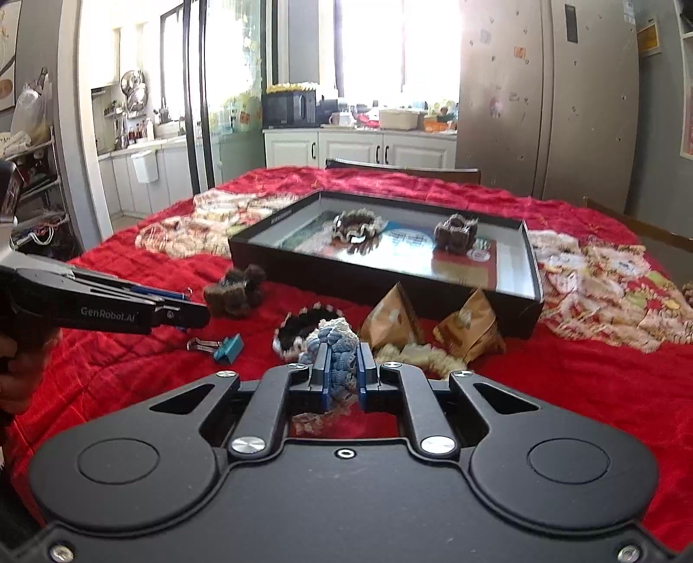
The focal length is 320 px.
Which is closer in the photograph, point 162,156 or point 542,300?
point 542,300

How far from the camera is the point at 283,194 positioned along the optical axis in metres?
0.625

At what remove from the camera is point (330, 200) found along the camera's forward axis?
50.3 cm

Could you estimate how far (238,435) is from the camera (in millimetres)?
57

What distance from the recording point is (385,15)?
1810 millimetres

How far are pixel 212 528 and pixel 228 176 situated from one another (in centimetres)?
238.1

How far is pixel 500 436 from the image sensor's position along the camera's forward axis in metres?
0.054

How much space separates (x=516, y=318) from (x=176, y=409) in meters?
0.252

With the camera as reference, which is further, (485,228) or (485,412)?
(485,228)

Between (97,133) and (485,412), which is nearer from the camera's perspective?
(485,412)

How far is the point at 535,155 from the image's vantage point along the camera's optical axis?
3.985 feet

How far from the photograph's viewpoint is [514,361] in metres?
0.222

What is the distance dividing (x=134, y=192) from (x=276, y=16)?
2.256 metres

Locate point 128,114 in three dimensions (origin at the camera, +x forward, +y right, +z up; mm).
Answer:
(2883, -2574, 1889)

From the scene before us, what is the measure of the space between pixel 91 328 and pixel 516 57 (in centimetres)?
161.2

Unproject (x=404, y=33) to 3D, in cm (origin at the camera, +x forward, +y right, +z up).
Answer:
(182.9, 43.7, 172.5)

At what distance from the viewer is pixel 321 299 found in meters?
0.308

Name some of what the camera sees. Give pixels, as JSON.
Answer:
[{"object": "blue scrunchie", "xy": [334, 347]}]
